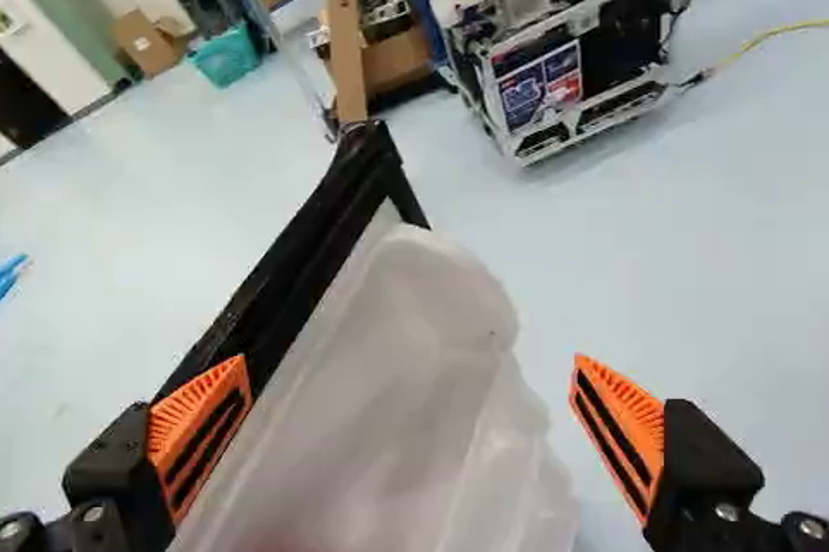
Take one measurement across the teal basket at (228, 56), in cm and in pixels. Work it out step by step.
True span: about 47.4 cm
Endpoints: (202, 70), (251, 45)
Span in pixels = sqrt((251 - 202)^2 + (70 - 45)^2) = 55 px
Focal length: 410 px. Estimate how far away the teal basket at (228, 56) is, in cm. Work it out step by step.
Distance = focal length * true span / span in pixels = 410 * 47.4 / 55 = 353.3 cm
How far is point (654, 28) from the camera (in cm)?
115.6
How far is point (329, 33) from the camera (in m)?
1.78
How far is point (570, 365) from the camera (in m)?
0.94
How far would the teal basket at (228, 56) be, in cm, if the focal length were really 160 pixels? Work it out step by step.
Distance = focal length * true span / span in pixels = 160 * 47.4 / 55 = 137.9 cm
